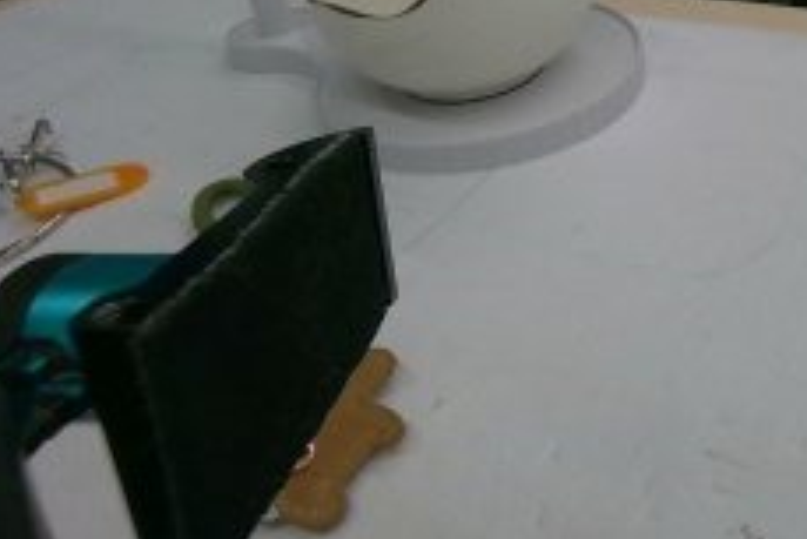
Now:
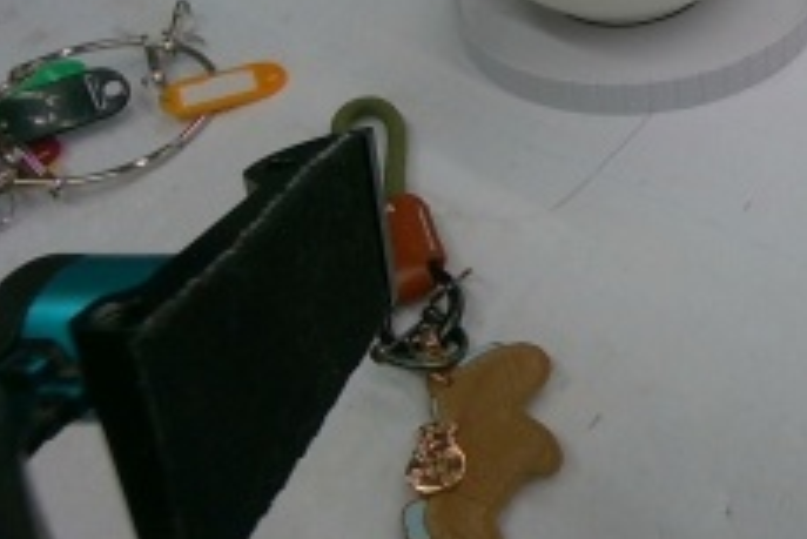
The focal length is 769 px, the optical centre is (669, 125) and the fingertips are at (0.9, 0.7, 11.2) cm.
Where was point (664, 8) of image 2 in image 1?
[499, 82]
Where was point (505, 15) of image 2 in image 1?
[361, 104]
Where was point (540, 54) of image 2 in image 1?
[393, 130]
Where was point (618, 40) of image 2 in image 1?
[462, 113]
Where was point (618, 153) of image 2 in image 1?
[464, 201]
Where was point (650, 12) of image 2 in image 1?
[487, 85]
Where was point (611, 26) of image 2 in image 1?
[456, 103]
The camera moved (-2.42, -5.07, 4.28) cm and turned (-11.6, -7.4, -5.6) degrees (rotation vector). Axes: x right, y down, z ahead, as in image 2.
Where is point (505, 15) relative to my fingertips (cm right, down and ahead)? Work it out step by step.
Match in image 1: (361, 104)
Lens distortion: small
Without the rotation = (361, 104) rotated by (11.6, 7.4, 5.6) degrees = (475, -76)
Parallax in y = -76 - 15 = -91 px
Pixels from centre = -76 - 125 = -201 px
Depth = (focal length * move down - pixels from centre * move ahead) / parallax = (769 * (-5.07) - (-201) * 4.28) / (-91) = (-3898.83 - (-860.28)) / (-91) = -3038.55 / (-91) = 33.4 cm
Right of the camera = (x - centre x) * depth / focal length = (505 - 669) * 33.4 / 769 = -7.1 cm
Down from the camera = (y - centre y) * depth / focal length = (15 - 125) * 33.4 / 769 = -4.8 cm
Offset = (right, down, depth) - fingertips = (-7.1, -4.8, 33.4) - (0.9, 0.7, 11.2) = (-8.0, -5.5, 22.2) cm
Between the fingers? no
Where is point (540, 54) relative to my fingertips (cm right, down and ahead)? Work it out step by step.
Match in image 1: (393, 130)
Lens distortion: small
Without the rotation = (393, 130) rotated by (11.6, 7.4, 5.6) degrees = (504, -47)
Parallax in y = -47 - 54 = -101 px
Pixels from centre = -47 - 125 = -172 px
Depth = (focal length * move down - pixels from centre * move ahead) / parallax = (769 * (-5.07) - (-172) * 4.28) / (-101) = (-3898.83 - (-736.16)) / (-101) = -3162.67 / (-101) = 31.3 cm
Right of the camera = (x - centre x) * depth / focal length = (540 - 669) * 31.3 / 769 = -5.3 cm
Down from the camera = (y - centre y) * depth / focal length = (54 - 125) * 31.3 / 769 = -2.9 cm
Offset = (right, down, depth) - fingertips = (-5.3, -2.9, 31.3) - (0.9, 0.7, 11.2) = (-6.2, -3.6, 20.1) cm
Between the fingers? no
